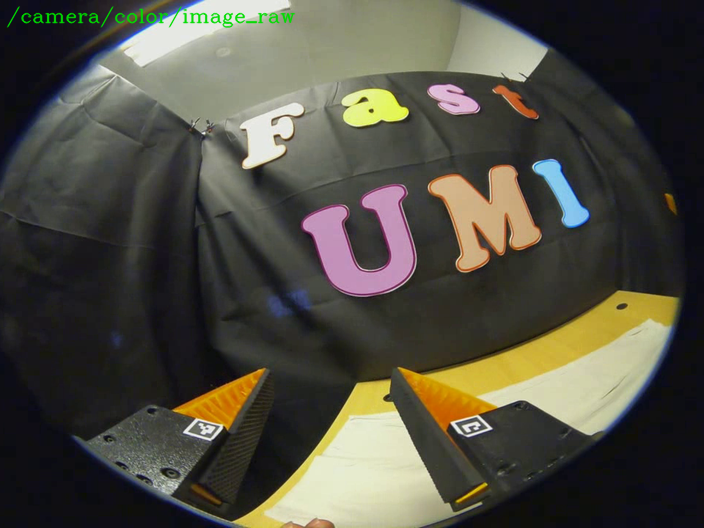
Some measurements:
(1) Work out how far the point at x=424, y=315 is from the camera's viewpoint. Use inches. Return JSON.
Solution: {"value_in": 25.6}
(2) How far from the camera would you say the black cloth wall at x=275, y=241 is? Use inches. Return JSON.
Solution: {"value_in": 28.0}
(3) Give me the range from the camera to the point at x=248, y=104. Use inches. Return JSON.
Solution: {"value_in": 32.5}
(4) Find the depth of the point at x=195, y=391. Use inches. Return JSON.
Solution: {"value_in": 18.7}
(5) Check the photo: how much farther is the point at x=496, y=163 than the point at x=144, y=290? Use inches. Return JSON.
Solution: {"value_in": 7.0}
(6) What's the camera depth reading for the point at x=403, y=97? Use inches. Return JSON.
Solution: {"value_in": 26.9}
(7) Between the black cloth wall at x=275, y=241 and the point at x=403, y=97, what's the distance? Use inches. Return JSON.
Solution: {"value_in": 31.7}
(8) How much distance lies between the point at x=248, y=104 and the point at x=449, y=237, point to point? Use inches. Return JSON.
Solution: {"value_in": 45.3}
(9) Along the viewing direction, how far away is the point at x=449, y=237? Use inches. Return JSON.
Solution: {"value_in": 24.6}
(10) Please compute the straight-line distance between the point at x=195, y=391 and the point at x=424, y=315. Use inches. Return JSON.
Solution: {"value_in": 28.8}
